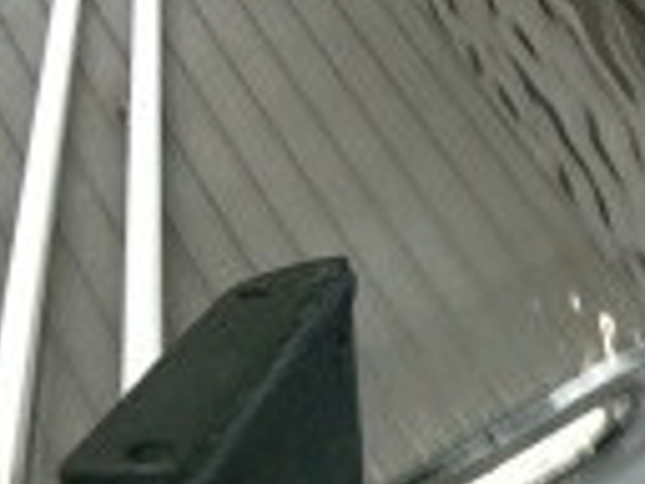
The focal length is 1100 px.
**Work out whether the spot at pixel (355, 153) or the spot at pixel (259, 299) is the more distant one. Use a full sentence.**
Comparing the spot at pixel (355, 153) with the spot at pixel (259, 299), the object at greater depth is the spot at pixel (355, 153).

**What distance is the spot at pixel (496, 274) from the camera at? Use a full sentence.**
In camera coordinates, the spot at pixel (496, 274) has a depth of 9.6 in.

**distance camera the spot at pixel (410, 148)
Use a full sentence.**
From the lens, the spot at pixel (410, 148) is about 10.3 in away.

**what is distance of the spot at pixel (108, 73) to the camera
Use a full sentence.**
In camera coordinates, the spot at pixel (108, 73) has a depth of 11.0 in.

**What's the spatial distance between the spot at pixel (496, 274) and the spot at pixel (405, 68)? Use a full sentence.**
The distance from the spot at pixel (496, 274) to the spot at pixel (405, 68) is 2.4 in.

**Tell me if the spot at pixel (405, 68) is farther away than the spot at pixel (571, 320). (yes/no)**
yes

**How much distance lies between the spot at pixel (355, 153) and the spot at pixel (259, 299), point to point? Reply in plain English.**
Straight-line distance, the spot at pixel (355, 153) to the spot at pixel (259, 299): 6.6 in.

